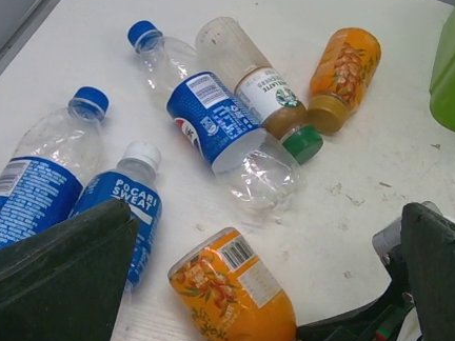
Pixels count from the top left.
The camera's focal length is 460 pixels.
would the crushed orange-labelled bottle at pixel [235, 299] travel farther from the camera or closer to it on its way to the orange bottle at pixel [350, 58]?
A: closer
B: farther
=> B
quick one: does the label move right or left to get to the crushed orange-labelled bottle at pixel [235, 299]?
A: right
B: left
=> A
In the photo, is the green cap at pixel [303, 142] right or left of the label?
A: right
B: left
=> A
